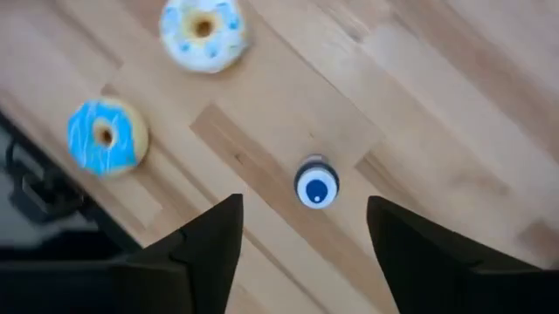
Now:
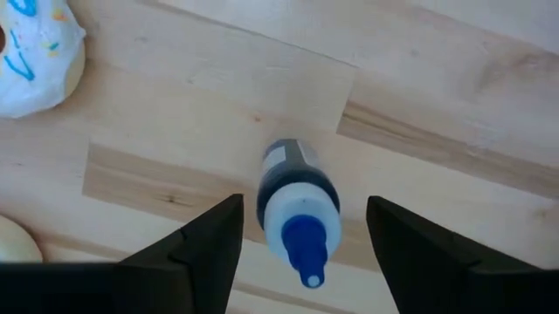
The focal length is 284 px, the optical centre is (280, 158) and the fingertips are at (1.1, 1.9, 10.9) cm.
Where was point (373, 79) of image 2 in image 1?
[390, 146]
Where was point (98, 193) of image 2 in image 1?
[198, 131]
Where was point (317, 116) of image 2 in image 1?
[346, 151]
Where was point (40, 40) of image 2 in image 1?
[229, 41]
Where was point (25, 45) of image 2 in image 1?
[221, 40]
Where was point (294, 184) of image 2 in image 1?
[318, 170]
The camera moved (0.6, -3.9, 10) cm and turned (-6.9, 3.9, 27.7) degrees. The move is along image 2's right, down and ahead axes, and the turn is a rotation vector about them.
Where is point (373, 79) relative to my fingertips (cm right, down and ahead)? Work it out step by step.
Match in image 1: (390, 146)
Lens distortion: small
Without the rotation = (390, 146) rotated by (6.9, -3.9, -27.7) degrees = (345, 68)
Parallax in x = 345 − 373 = -28 px
Pixels from centre = 345 − 280 = 65 px
Depth = (focal length × move right − pixels from centre × move ahead) / parallax = (284 × 0.6 − 65 × 10) / (-28) = (170.4 − 650) / (-28) = -479.6 / (-28) = 17.1 cm
Right of the camera = (x − centre x) × depth / focal length = (373 − 280) × 17.1 / 284 = 5.6 cm
Down from the camera = (y − centre y) × depth / focal length = (79 − 158) × 17.1 / 284 = -4.8 cm
Offset = (right, down, depth) − fingertips = (5.6, -4.8, 17.1) − (1.1, 1.9, 10.9) = (4.5, -6.7, 6.2) cm
Would closing now pinch that exact spot? no
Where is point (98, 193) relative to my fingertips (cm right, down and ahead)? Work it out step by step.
Match in image 1: (198, 131)
Lens distortion: small
Without the rotation = (198, 131) rotated by (6.9, -3.9, -27.7) degrees = (165, 144)
Parallax in x = 165 − 98 = 67 px
Pixels from centre = 165 − 280 = -115 px
Depth = (focal length × move right − pixels from centre × move ahead) / parallax = (284 × 0.6 − (-115) × 10) / 67 = (170.4 − (-1150)) / 67 = 1320.4 / 67 = 19.7 cm
Right of the camera ≈ -12.8 cm
Down from the camera ≈ 2.4 cm
Offset = (right, down, depth) − fingertips = (-12.8, 2.4, 19.7) − (1.1, 1.9, 10.9) = (-13.9, 0.5, 8.8) cm
Would closing now pinch that exact spot? no
